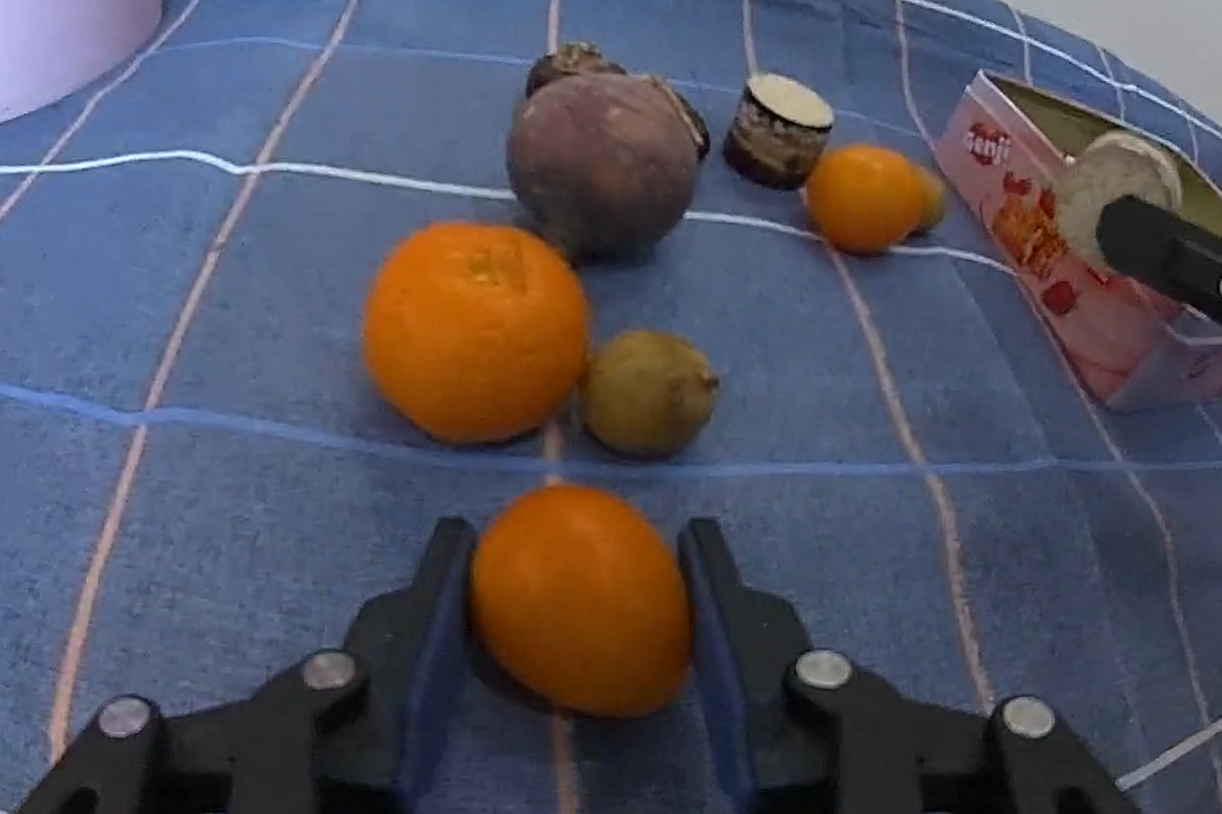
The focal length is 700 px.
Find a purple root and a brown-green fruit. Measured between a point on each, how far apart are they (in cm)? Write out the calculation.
Purple root: at (601, 169), depth ≈ 15.9 cm
Brown-green fruit: at (648, 393), depth ≈ 13.6 cm
Gap across the image ≈ 5.2 cm
Depth gap = 15.9 − 13.6 = 2.3 cm
Distance = √(gap across the image² + depth gap²) = √(5.2² + 2.3²) = 5.7 cm
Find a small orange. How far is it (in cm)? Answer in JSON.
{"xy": [580, 600], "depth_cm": 9.8}
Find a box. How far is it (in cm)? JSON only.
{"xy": [1067, 266], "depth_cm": 20.5}
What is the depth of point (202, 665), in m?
0.100
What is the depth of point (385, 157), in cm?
20.3
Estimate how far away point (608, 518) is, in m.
0.106
